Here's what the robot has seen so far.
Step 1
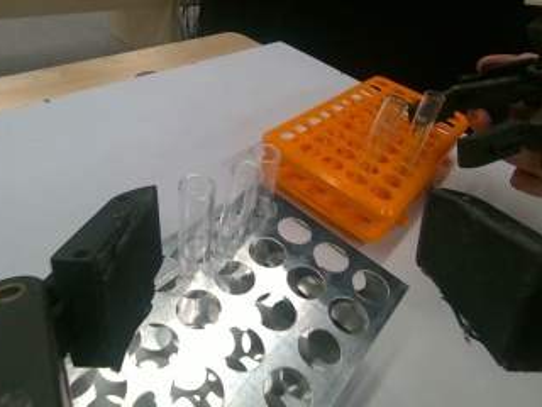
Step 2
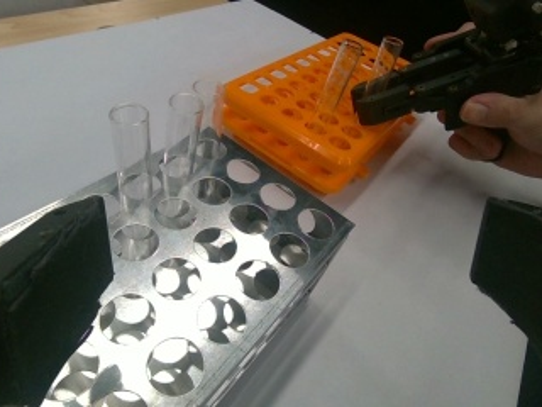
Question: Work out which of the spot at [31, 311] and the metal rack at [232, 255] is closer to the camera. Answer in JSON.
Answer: {"result": "spot at [31, 311]"}

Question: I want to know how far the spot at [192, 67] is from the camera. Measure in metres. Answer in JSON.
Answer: {"result_m": 0.398}

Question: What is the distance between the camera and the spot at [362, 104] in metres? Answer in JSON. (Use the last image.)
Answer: {"result_m": 0.288}

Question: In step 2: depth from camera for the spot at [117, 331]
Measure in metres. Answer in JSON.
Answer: {"result_m": 0.121}

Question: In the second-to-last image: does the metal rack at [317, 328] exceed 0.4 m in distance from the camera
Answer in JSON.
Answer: {"result": false}

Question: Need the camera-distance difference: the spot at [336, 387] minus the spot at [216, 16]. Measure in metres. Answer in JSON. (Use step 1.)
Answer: {"result_m": -1.211}

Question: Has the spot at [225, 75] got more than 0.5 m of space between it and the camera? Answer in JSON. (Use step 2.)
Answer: {"result": false}

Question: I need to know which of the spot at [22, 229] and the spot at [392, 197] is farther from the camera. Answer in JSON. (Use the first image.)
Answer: {"result": "spot at [392, 197]"}

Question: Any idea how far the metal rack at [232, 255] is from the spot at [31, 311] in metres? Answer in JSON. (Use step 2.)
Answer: {"result_m": 0.099}

